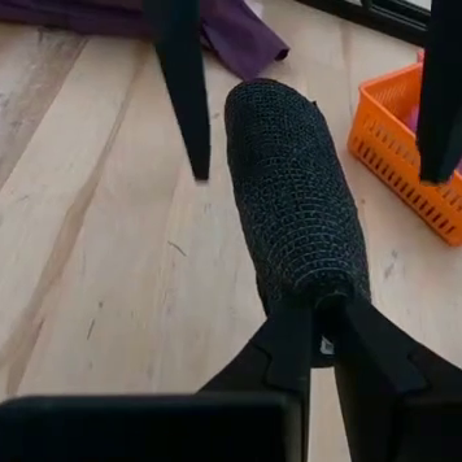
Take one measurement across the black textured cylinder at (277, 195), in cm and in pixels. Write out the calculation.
True span ≈ 3.3 cm
Edge pixels: (237, 204), (346, 180)
Span in the image = √((346 - 237)² + (204 - 180)²) = 112 px
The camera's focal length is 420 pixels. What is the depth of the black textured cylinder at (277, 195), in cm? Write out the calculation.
Distance from the camera = focal length × true span / span in the image = 420 × 3.3 / 112 = 12.4 cm
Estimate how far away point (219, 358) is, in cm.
21.9
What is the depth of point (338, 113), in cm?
38.4
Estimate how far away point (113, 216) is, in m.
0.248
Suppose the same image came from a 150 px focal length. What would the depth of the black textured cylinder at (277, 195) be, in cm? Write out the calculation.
Distance from the camera = focal length × true span / span in the image = 150 × 3.3 / 112 = 4.4 cm
